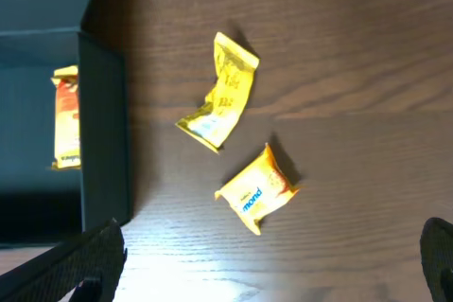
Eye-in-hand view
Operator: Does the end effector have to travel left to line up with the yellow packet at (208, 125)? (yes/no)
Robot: Yes
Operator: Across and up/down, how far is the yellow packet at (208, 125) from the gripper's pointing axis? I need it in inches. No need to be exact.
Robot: Left 2in, down 2in
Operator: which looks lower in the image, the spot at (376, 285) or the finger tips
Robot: The spot at (376, 285)
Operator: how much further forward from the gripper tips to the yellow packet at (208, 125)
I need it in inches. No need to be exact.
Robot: 8in
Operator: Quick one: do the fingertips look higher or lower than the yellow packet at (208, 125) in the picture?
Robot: Lower
